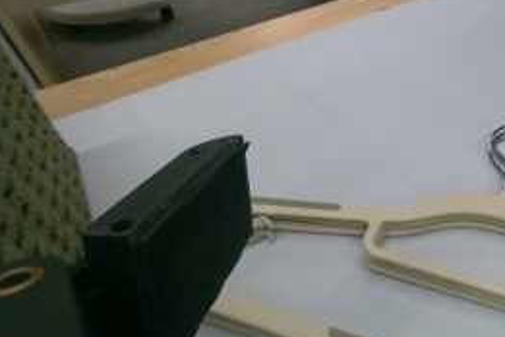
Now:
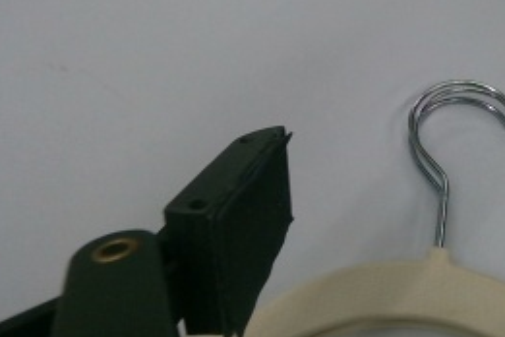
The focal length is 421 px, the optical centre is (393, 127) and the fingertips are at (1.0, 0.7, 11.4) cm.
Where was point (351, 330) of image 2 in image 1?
[455, 226]
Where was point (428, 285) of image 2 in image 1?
[499, 204]
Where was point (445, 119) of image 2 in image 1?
out of view
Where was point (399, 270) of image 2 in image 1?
[483, 196]
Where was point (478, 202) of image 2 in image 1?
out of view
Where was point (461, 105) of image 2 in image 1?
out of view
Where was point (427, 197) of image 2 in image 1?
[498, 178]
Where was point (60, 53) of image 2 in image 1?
[297, 89]
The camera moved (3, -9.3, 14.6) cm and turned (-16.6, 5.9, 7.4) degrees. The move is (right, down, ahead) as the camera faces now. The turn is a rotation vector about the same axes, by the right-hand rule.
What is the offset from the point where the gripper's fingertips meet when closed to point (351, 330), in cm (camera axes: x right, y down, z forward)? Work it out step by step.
In image 1: (455, 226)
Lens distortion: small
Corrected for the turn = (455, 226) rotated by (16.6, -5.9, -7.4) degrees = (414, 96)
Parallax in y = 96 - 330 = -234 px
Pixels from centre = 96 - 127 = -31 px
Depth = (focal length · move down - pixels from centre · move ahead) / parallax = (421 · (-9.3) - (-31) · 14.6) / (-234) = (-3915.3 - (-452.6)) / (-234) = -3462.7 / (-234) = 14.8 cm
Right of the camera = (x - centre x) · depth / focal length = (351 - 393) · 14.8 / 421 = -1.5 cm
Down from the camera = (y - centre y) · depth / focal length = (330 - 127) · 14.8 / 421 = 7.1 cm
Offset = (right, down, depth) - fingertips = (-1.5, 7.1, 14.8) - (1.0, 0.7, 11.4) = (-2.5, 6.4, 3.4) cm
Between the fingers? no
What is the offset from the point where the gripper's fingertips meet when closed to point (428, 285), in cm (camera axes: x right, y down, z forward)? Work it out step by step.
In image 1: (499, 204)
Lens distortion: small
Corrected for the turn = (499, 204) rotated by (16.6, -5.9, -7.4) degrees = (454, 70)
Parallax in y = 70 - 285 = -215 px
Pixels from centre = 70 - 127 = -57 px
Depth = (focal length · move down - pixels from centre · move ahead) / parallax = (421 · (-9.3) - (-57) · 14.6) / (-215) = (-3915.3 - (-832.2)) / (-215) = -3083.1 / (-215) = 14.3 cm
Right of the camera = (x - centre x) · depth / focal length = (428 - 393) · 14.3 / 421 = 1.2 cm
Down from the camera = (y - centre y) · depth / focal length = (285 - 127) · 14.3 / 421 = 5.4 cm
Offset = (right, down, depth) - fingertips = (1.2, 5.4, 14.3) - (1.0, 0.7, 11.4) = (0.2, 4.7, 2.9) cm
Between the fingers? no
